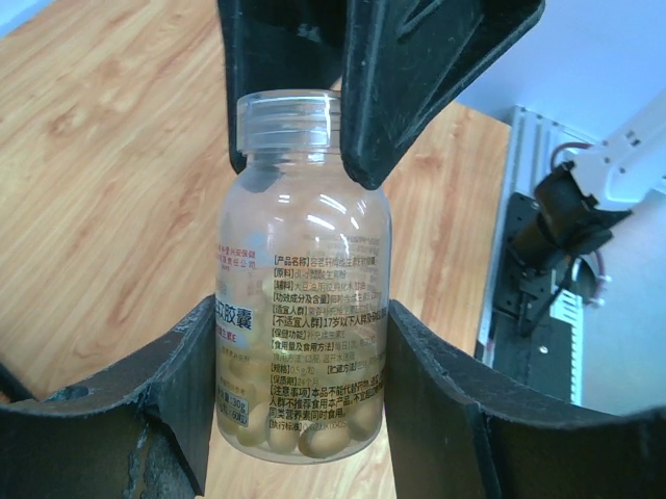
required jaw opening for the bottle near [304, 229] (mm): 46
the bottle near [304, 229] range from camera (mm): 108
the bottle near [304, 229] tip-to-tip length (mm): 92
